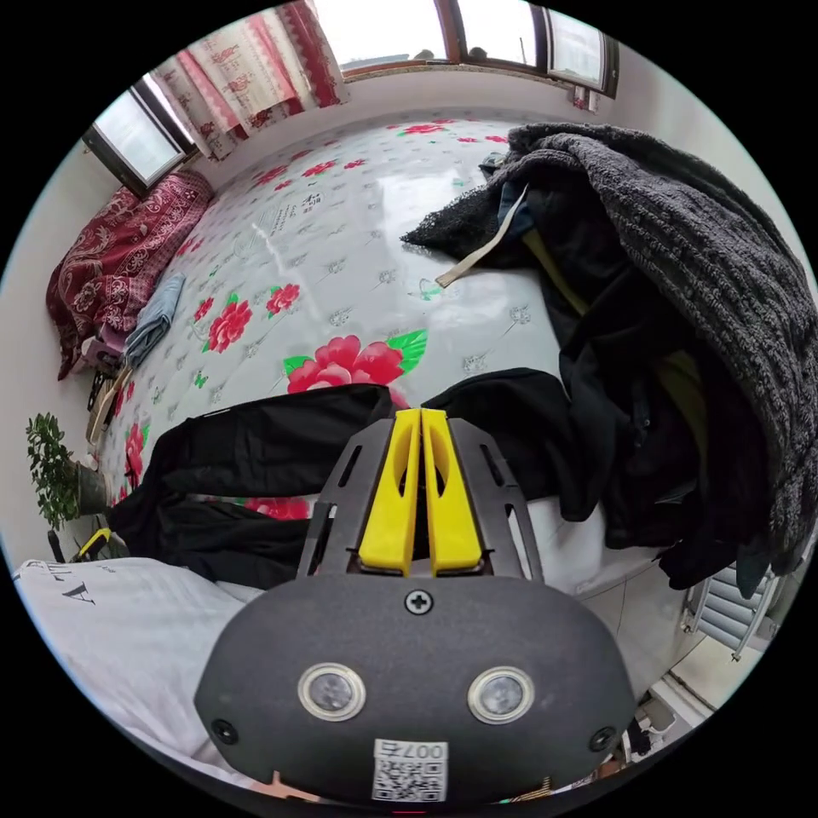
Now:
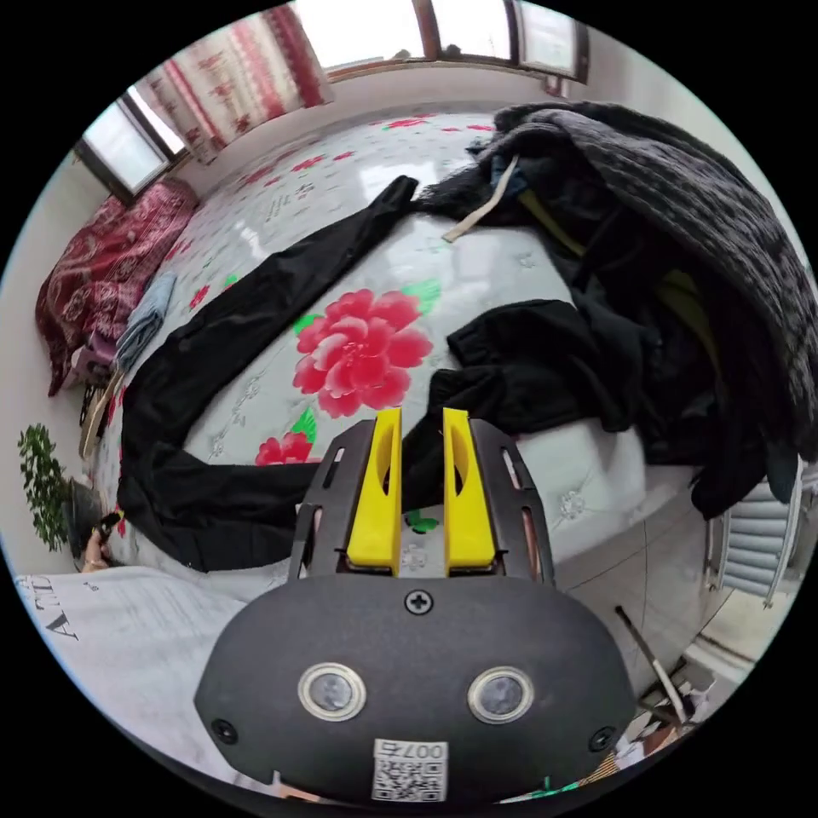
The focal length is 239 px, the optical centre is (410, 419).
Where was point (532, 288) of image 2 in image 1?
[520, 351]
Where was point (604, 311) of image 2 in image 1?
[587, 391]
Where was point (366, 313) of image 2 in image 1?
[352, 364]
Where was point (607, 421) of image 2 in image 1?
[565, 509]
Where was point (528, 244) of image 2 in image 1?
[527, 293]
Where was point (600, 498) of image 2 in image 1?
[552, 569]
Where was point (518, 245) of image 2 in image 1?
[515, 294]
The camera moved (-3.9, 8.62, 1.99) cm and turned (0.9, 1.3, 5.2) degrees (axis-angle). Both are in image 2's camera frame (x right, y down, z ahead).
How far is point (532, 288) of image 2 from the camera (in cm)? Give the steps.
Same point in image 1: (520, 351)
Lens distortion: too large to triangulate
Depth by eye ≈ 30.2 cm
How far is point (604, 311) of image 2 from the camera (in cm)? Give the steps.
Same point in image 1: (587, 391)
Lens distortion: too large to triangulate
Depth by eye ≈ 21.9 cm
